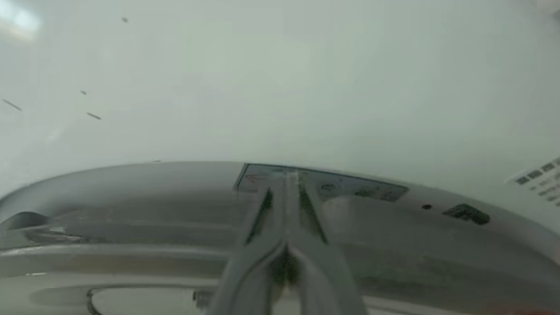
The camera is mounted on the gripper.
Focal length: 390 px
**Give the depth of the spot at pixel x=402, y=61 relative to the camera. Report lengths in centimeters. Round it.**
~12 centimeters.

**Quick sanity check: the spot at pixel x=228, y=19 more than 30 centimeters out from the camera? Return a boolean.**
False

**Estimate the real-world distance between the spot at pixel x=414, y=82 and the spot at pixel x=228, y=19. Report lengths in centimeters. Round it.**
~6 centimeters.

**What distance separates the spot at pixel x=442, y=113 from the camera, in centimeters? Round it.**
~14 centimeters.

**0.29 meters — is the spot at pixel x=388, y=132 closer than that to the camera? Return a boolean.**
True

